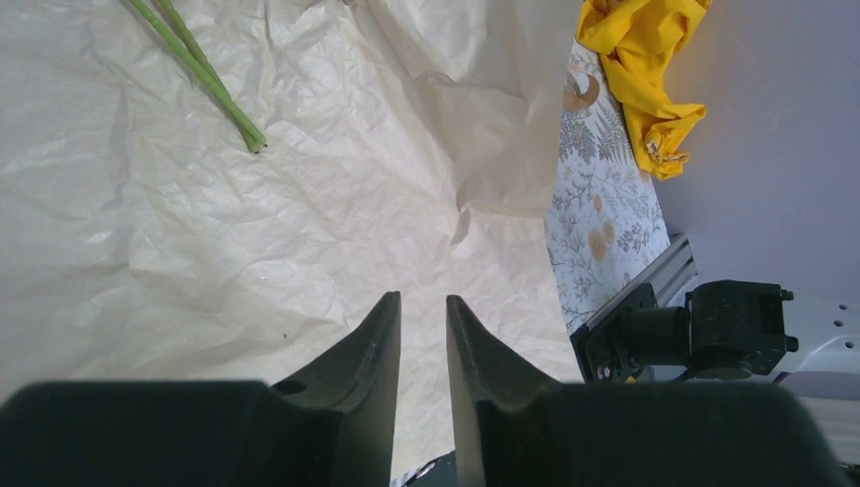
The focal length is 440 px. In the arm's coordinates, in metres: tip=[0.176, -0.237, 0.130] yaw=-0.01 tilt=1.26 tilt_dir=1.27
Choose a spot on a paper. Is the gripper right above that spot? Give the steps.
Paper: at (201, 258)
Spot straight below the gripper: (280, 327)
Offset right in the image ≈ -0.044 m
Offset up in the image ≈ 0.031 m
Image right, in the arm's axes = (cos(yaw), sin(yaw)) = (cos(-0.01), sin(-0.01)) = (1.000, -0.010)
Image up, in the arm's axes = (-sin(yaw), cos(yaw)) = (0.010, 1.000)
Move = offset right · image right + offset up · image up = -0.044 · (1.000, -0.010) + 0.031 · (0.010, 1.000) = (-0.044, 0.031) m
New position = tip + move = (0.176, -0.237) + (-0.044, 0.031) = (0.132, -0.206) m
Length of the move = √((-0.044)² + 0.031²) = 0.054 m
Lined up (within 0.02 m)? 0.054 ≥ 0.02, so no
